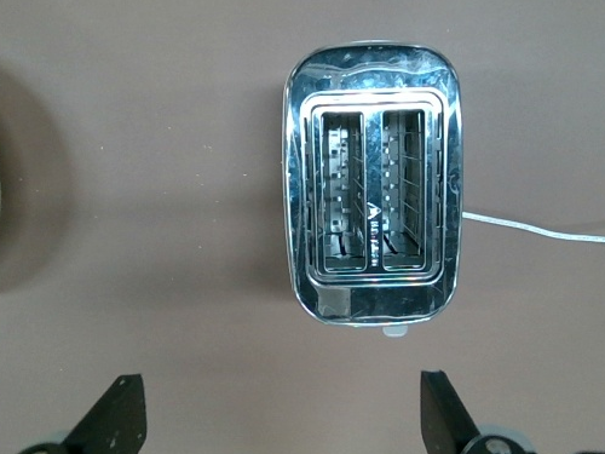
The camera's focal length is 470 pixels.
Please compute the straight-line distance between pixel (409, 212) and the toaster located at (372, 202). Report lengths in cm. 6.9
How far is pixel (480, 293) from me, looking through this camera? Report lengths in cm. 59.6
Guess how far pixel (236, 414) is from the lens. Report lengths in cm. 64.3
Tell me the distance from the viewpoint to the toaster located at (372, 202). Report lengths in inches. 15.8
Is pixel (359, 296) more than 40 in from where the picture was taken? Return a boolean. false
